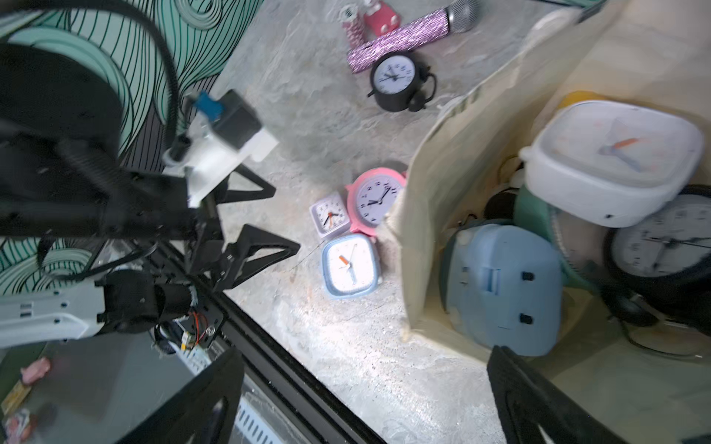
Measure the gap from the fingertips to the blue clock casing.
=> 13.7 cm
To aim straight at the white square clock, how far up or down in the end effector's frame should the gripper travel?
=> up: 3.7 cm
Should the end effector go left or right so it's aligned with the white square clock?
=> right
How much approach distance remains between the fingertips and the white square clock?
=> 13.5 cm
